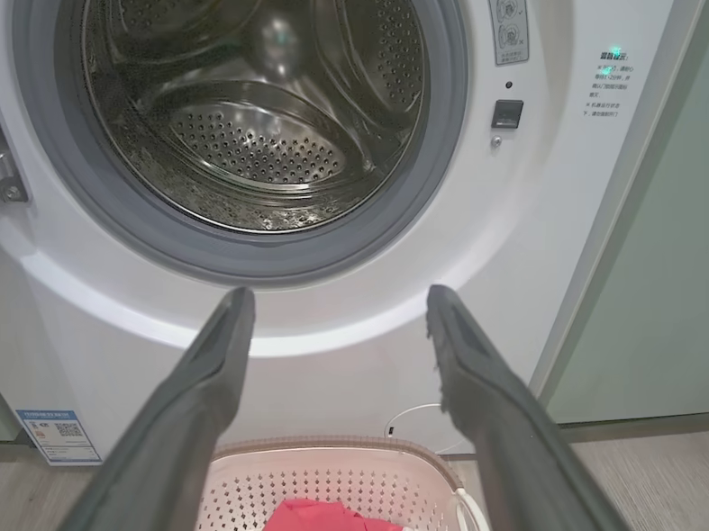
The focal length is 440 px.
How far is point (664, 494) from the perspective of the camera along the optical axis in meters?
0.613

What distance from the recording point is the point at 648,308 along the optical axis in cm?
48.2

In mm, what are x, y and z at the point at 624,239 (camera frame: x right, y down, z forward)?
(258, -25, 421)

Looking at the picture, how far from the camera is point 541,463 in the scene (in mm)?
65

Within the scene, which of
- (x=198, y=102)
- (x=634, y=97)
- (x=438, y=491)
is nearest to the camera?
(x=634, y=97)

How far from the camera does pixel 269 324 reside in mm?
476

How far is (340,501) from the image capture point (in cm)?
53.3

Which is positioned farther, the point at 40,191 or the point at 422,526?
the point at 422,526

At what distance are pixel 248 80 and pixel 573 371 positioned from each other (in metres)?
0.601

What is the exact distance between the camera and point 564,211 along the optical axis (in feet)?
1.281

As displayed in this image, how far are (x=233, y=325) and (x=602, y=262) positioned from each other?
0.437m

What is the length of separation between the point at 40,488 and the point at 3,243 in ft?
1.316

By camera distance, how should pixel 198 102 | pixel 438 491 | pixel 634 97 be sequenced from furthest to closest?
pixel 198 102 → pixel 438 491 → pixel 634 97

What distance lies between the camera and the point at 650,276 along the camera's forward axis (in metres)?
0.453

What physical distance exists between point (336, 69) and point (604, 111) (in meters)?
0.428

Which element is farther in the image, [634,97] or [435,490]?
[435,490]

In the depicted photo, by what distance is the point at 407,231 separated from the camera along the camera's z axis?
1.377ft

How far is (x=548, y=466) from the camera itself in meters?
0.065

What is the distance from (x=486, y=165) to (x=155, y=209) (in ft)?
1.035

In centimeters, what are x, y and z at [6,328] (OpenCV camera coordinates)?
(-34.5, 6.2, 43.5)

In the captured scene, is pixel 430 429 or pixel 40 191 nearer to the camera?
pixel 40 191

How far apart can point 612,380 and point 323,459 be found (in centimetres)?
36.3

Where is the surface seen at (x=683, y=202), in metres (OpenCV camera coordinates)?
(0.303, -0.058, 0.401)
